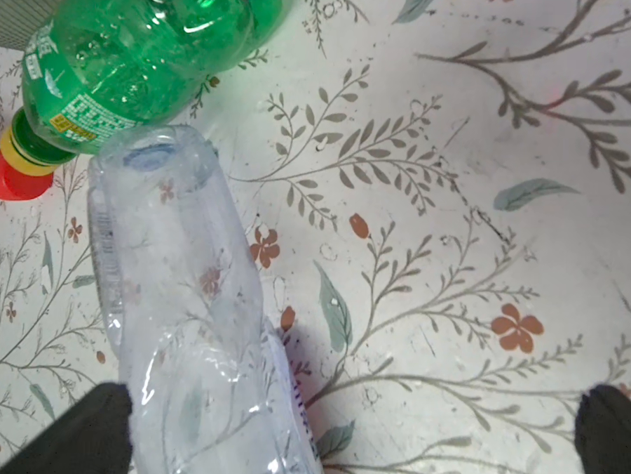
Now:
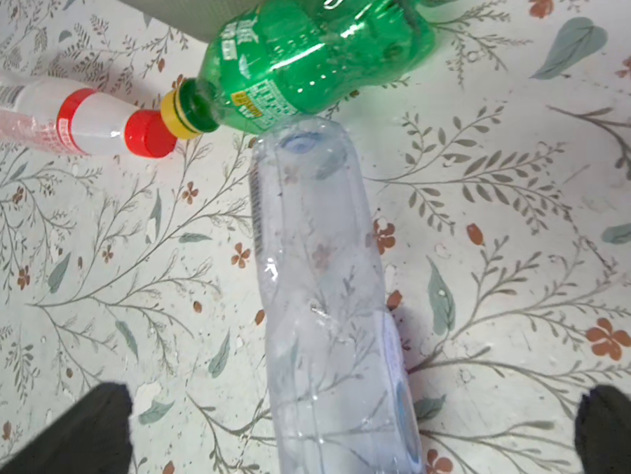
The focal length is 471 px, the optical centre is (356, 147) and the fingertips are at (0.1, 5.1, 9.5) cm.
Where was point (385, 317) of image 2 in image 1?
[275, 341]
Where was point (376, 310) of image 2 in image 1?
[269, 334]
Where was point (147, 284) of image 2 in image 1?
[51, 340]
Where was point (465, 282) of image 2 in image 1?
[356, 285]
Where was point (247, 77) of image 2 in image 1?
[58, 96]
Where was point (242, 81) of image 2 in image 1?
[56, 102]
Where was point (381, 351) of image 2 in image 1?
[280, 380]
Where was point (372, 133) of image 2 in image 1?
[239, 125]
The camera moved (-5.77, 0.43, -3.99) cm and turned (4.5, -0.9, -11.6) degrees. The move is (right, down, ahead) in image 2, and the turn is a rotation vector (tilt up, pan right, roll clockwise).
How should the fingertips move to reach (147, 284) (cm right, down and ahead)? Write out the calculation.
In image 1: (51, 340)
Lens distortion: small
Corrected for the turn = (51, 340) rotated by (-4.5, 0.9, 11.6) degrees = (15, 315)
Parallax in x = 15 − 147 = -132 px
Pixels from centre = 15 − 356 = -341 px
Depth = (focal length × move right − pixels from centre × move ahead) / parallax = (471 × (-5.77) − (-341) × (-3.99)) / (-132) = (-2717.67 − 1360.59) / (-132) = -4078.26 / (-132) = 30.9 cm
Right of the camera ≈ -13.8 cm
Down from the camera ≈ 8.4 cm
Offset = (right, down, depth) − fingertips = (-13.8, 8.4, 30.9) − (0.1, 5.1, 9.5) = (-13.9, 3.3, 21.4) cm
Between the fingers? no
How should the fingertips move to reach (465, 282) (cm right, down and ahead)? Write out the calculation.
In image 1: (356, 285)
Lens distortion: small
Corrected for the turn = (356, 285) rotated by (-4.5, 0.9, 11.6) degrees = (331, 324)
Parallax in x = 331 − 465 = -134 px
Pixels from centre = 331 − 356 = -25 px
Depth = (focal length × move right − pixels from centre × move ahead) / parallax = (471 × (-5.77) − (-25) × (-3.99)) / (-134) = (-2717.67 − 99.75) / (-134) = -2817.42 / (-134) = 21.0 cm
Right of the camera ≈ 4.8 cm
Down from the camera ≈ 5.6 cm
Offset = (right, down, depth) − fingertips = (4.8, 5.6, 21.0) − (0.1, 5.1, 9.5) = (4.7, 0.5, 11.5) cm
Between the fingers? no
